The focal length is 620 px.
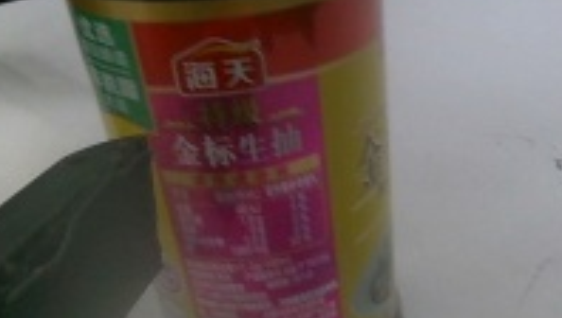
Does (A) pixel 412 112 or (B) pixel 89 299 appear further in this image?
(A) pixel 412 112

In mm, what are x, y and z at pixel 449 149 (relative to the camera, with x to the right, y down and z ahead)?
(79, -5, 280)

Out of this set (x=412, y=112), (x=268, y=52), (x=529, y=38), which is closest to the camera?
(x=268, y=52)

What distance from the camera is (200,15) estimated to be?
100 mm

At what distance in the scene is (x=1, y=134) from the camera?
0.352 m

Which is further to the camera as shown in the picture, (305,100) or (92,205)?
(305,100)

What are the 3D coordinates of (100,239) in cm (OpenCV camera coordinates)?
(-2.0, 0.9, 7.3)

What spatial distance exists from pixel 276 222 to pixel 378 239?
0.030 m

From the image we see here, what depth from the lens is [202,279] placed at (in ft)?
0.434

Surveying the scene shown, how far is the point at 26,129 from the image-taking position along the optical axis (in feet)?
1.164

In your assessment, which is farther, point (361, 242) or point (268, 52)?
point (361, 242)

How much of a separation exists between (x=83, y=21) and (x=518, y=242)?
174mm

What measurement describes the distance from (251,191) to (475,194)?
0.158 m

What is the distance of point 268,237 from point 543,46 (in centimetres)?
30.0

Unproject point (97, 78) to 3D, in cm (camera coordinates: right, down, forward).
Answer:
(-3.3, -1.5, 11.8)

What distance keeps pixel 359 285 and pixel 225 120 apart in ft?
0.174

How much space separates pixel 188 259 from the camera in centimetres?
13.1

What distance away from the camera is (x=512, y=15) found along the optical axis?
405 mm

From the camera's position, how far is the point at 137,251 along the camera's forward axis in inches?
3.23

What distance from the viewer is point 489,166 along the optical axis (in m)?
0.265

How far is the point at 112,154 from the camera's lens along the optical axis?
8.3cm

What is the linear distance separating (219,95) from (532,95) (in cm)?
25.0

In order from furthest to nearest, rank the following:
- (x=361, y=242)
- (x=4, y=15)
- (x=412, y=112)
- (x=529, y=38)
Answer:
(x=4, y=15) → (x=529, y=38) → (x=412, y=112) → (x=361, y=242)
